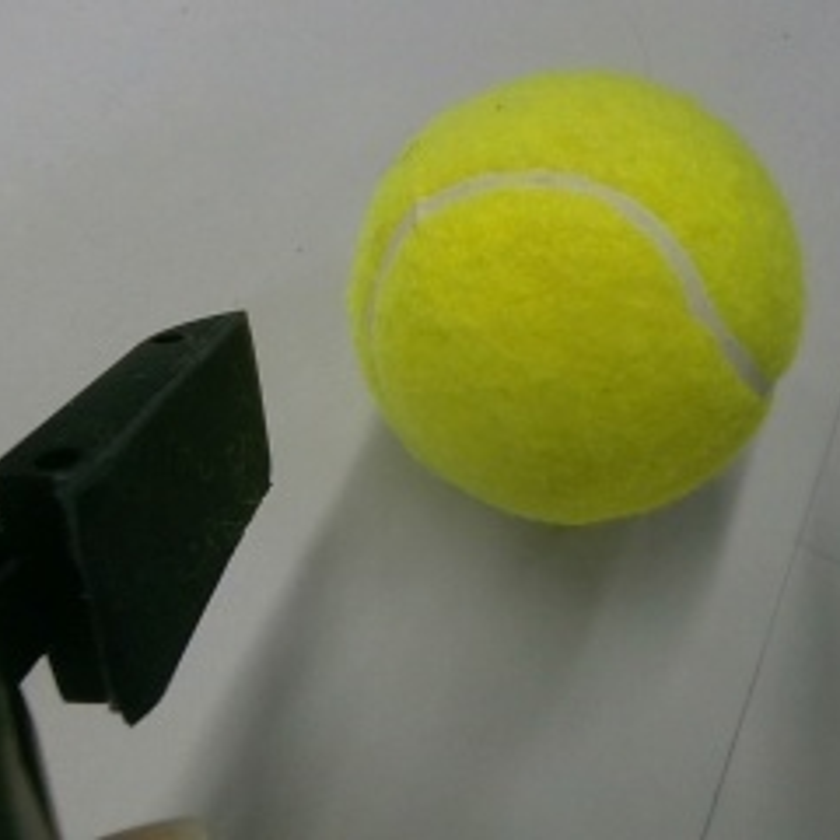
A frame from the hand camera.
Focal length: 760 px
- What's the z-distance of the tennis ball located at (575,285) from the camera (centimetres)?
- 8.8 centimetres.
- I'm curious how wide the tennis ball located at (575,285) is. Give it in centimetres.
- 5.8 centimetres.
